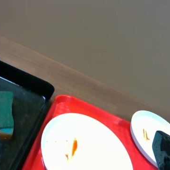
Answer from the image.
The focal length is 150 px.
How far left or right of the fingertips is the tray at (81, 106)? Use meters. 0.013 meters right
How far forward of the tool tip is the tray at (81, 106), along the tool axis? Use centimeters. 28.6 centimeters
